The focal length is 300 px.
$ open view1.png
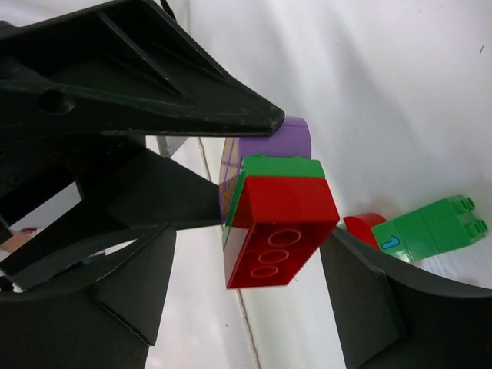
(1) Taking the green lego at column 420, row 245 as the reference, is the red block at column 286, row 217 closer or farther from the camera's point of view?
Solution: closer
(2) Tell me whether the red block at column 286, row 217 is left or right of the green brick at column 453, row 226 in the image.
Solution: left
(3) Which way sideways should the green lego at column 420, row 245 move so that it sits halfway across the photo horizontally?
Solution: left
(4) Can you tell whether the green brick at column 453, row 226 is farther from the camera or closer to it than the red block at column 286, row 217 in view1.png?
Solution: farther
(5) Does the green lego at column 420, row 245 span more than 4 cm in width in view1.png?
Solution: no
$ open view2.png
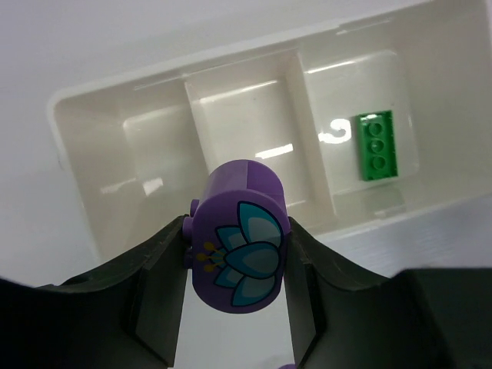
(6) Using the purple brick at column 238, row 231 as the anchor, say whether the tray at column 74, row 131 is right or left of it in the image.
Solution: left
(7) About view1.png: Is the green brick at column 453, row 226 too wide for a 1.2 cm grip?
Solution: yes
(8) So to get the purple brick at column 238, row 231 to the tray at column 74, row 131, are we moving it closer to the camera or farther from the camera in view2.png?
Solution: farther
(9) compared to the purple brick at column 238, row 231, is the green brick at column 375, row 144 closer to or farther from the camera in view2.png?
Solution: farther
